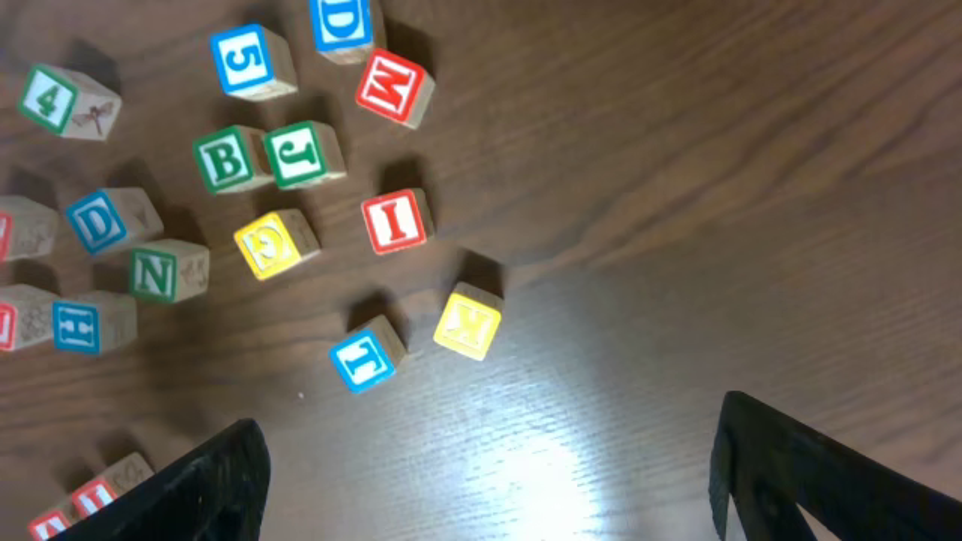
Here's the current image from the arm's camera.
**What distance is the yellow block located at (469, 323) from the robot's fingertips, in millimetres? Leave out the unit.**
177

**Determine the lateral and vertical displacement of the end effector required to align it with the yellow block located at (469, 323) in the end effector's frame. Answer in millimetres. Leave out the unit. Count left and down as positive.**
5, 70

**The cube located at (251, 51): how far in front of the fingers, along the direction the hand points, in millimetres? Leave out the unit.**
207

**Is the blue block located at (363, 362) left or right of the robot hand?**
left

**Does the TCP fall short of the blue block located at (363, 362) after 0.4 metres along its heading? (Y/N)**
N

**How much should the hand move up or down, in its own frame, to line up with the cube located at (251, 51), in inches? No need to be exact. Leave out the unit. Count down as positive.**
-3

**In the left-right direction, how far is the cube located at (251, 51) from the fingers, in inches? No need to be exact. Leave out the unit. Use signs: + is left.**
5

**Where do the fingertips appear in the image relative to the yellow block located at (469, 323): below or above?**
below

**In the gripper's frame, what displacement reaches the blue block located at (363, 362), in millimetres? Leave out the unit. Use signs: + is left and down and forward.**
66, 95, 161

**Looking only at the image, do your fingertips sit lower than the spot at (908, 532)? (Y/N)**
N

